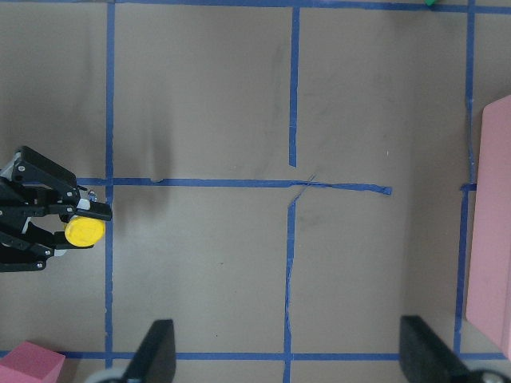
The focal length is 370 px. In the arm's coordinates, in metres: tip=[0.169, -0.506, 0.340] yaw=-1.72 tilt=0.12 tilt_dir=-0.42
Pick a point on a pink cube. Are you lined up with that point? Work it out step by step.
Pink cube: at (30, 363)
Going straight down, the gripper lands at: (260, 239)
Offset right in the image ≈ -0.290 m
Offset up in the image ≈ -0.146 m
Image right, in the arm's axes = (cos(yaw), sin(yaw)) = (cos(-1.72), sin(-1.72)) = (-0.149, -0.989)
Image up, in the arm's axes = (-sin(yaw), cos(yaw)) = (0.989, -0.149)
Move = offset right × image right + offset up × image up = -0.290 × (-0.149, -0.989) + (-0.146) × (0.989, -0.149) = (-0.101, 0.309) m
Goal = tip + move = (0.169, -0.506) + (-0.101, 0.309) = (0.068, -0.197) m
Length of the move = √((-0.101)² + 0.309²) = 0.325 m
Lined up (within 0.02 m)? 0.325 ≥ 0.02, so no
